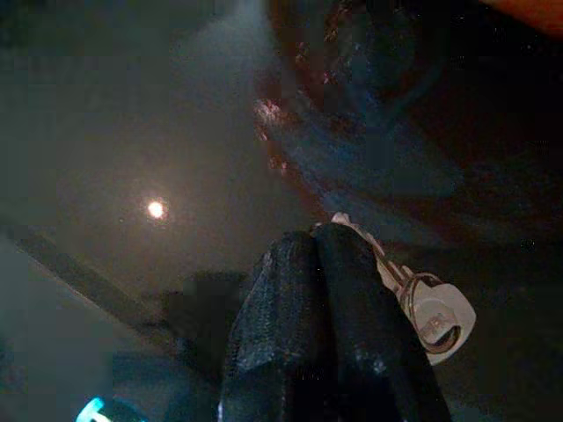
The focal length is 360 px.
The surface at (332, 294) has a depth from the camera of 3 in.
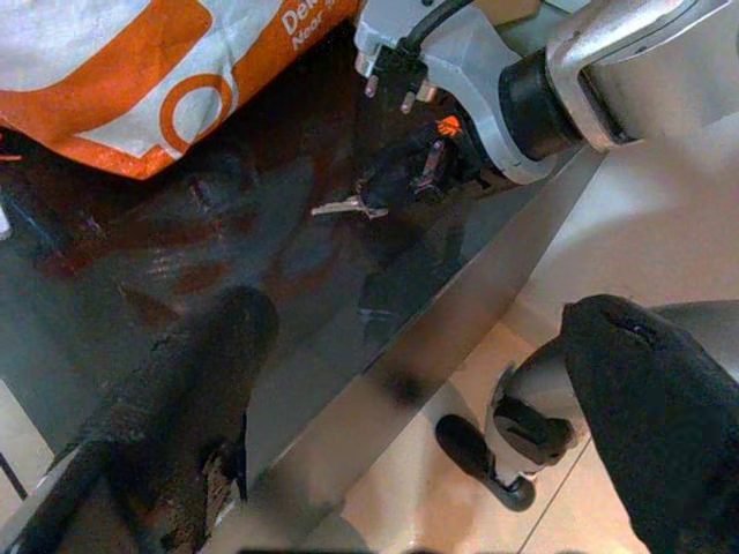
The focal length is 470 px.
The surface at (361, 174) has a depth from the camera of 12 in.
